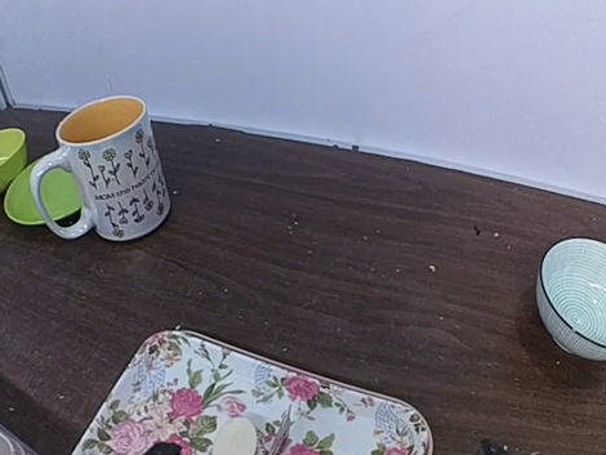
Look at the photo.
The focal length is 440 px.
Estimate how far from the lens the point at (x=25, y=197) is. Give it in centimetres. 45.9 centimetres
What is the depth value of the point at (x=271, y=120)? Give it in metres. 0.567 metres
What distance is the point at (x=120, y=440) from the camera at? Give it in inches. 10.3 inches
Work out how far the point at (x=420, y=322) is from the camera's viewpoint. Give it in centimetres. 33.8 centimetres
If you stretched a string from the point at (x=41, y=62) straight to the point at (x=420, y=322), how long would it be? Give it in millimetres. 716 millimetres
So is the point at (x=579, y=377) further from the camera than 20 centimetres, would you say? Yep
